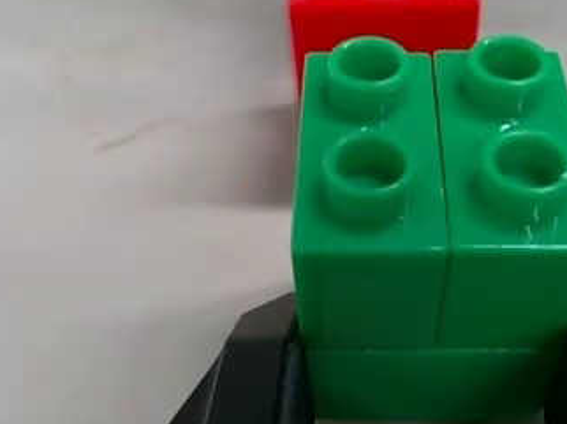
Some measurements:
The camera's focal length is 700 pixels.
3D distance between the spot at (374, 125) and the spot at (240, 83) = 78 millimeters.
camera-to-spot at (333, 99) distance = 90 millimeters.
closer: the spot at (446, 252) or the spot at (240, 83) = The spot at (446, 252).
